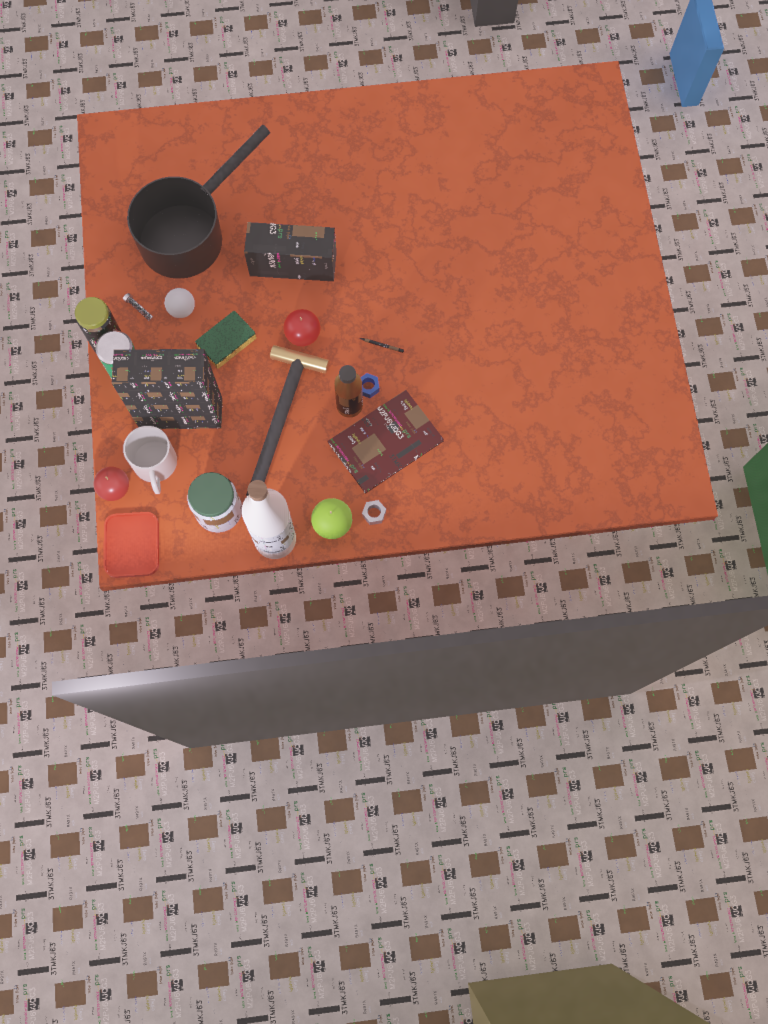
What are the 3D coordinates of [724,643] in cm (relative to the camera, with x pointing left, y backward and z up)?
(-63.6, -197.0, -24.6)

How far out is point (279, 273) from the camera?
6.747ft

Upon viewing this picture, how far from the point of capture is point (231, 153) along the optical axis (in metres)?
2.154

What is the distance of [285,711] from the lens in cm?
216.9

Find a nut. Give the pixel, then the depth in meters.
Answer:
[372, 380], 2.001 meters

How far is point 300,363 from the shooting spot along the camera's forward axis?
1.999 m

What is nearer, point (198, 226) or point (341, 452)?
point (341, 452)

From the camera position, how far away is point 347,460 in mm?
1959

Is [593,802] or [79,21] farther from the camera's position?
[79,21]

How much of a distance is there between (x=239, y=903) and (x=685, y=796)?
3.807 ft

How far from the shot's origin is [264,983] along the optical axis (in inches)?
101.28

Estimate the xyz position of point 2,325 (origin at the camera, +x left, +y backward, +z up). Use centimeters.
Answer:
(110.7, -306.2, 54.1)

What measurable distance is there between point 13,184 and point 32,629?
4.500 ft

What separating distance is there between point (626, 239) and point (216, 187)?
814 millimetres

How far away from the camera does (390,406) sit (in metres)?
1.990

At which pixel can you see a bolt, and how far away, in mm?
[137, 306], 2041 mm

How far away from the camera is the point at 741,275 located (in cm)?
312.2

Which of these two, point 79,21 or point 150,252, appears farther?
point 79,21

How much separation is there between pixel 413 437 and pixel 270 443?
0.873ft
